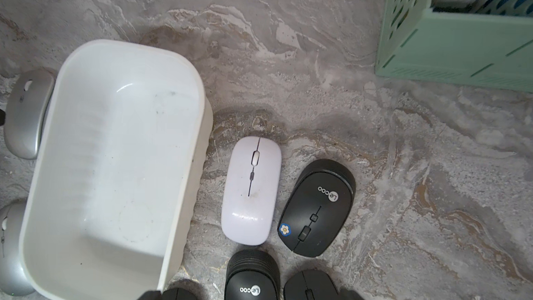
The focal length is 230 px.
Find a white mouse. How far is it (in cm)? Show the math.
Location: (254, 165)
Edges: (225, 186), (276, 194)
Apparent size = sqrt((276 - 225)**2 + (194 - 186)**2) = 52 px
Actual size ~ 5.6 cm
Depth = focal length * actual size / apparent size = 230 * 5.6 / 52 = 24.8 cm
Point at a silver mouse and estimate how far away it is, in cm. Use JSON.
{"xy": [6, 269], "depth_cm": 28.4}
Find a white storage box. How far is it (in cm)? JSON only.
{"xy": [129, 119], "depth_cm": 29.1}
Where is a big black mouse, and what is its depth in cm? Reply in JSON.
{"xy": [311, 299], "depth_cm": 23.2}
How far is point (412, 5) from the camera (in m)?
0.187
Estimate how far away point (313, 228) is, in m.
0.232
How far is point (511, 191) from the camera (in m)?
0.231
